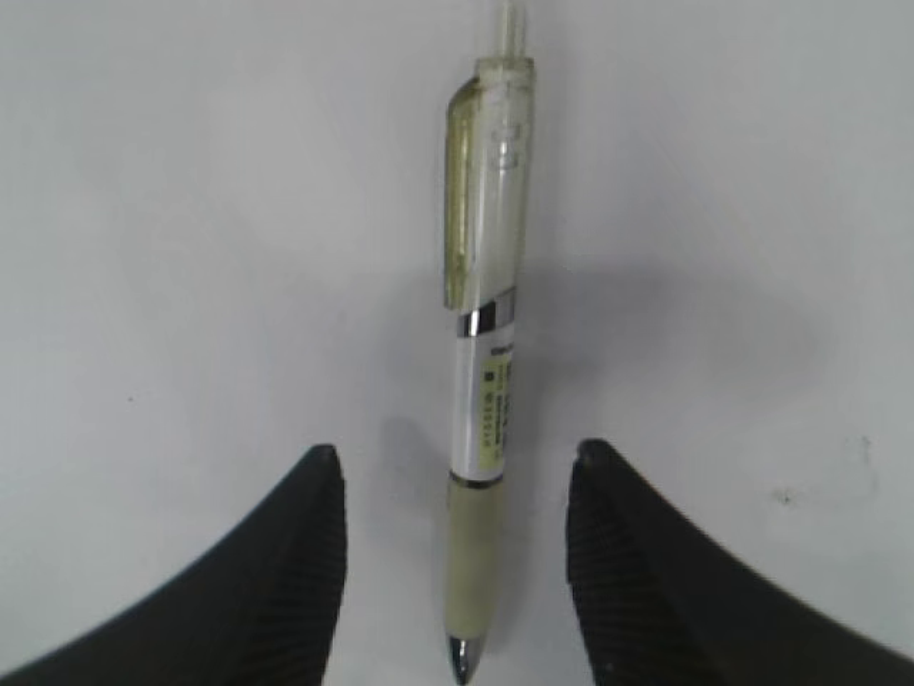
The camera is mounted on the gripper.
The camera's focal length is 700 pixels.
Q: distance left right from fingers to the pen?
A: right 0.008 meters
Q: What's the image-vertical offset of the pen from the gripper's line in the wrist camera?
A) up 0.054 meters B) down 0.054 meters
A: A
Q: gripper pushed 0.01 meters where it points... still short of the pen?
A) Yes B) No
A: A
